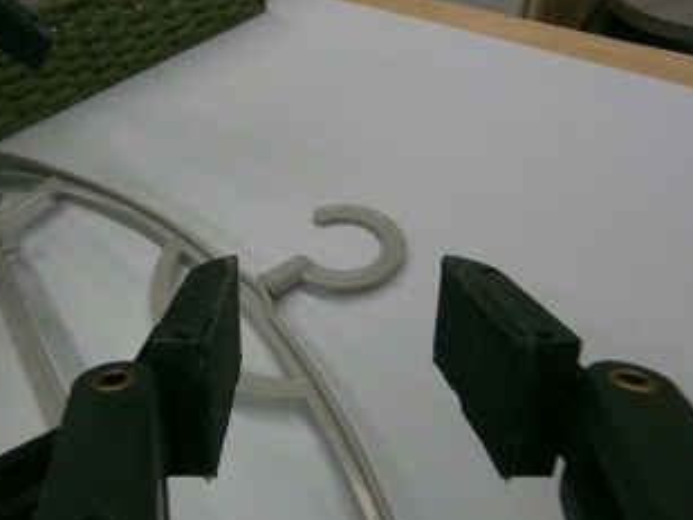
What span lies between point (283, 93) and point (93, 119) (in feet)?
0.486

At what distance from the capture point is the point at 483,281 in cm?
9.2

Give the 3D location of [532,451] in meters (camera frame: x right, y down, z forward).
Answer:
(0.028, 0.029, 0.077)

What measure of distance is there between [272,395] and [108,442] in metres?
0.149

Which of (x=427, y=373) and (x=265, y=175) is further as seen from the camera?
(x=265, y=175)

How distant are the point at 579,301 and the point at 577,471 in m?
0.181

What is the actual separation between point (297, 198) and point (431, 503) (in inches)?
7.01

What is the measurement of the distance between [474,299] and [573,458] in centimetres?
2.8

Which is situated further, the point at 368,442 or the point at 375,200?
the point at 375,200

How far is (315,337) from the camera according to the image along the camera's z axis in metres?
0.223

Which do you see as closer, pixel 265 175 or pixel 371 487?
pixel 371 487

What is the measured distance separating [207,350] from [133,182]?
0.266m

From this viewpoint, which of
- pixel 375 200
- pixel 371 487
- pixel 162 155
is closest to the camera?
pixel 371 487

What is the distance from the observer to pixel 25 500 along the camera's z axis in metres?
0.059

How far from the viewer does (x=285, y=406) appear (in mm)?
199

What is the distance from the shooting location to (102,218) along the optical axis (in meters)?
0.280

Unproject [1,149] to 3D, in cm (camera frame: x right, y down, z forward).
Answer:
(-25.3, -8.2, 33.3)

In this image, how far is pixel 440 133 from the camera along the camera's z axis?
13.00 inches

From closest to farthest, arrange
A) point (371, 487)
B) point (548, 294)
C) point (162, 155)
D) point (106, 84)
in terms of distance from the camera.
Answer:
point (371, 487)
point (548, 294)
point (162, 155)
point (106, 84)

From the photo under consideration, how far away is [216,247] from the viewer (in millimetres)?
262

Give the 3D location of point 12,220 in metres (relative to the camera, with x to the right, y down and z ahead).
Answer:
(-0.206, -0.024, 0.281)

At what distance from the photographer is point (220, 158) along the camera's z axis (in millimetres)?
319

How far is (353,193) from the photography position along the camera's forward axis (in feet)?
0.956
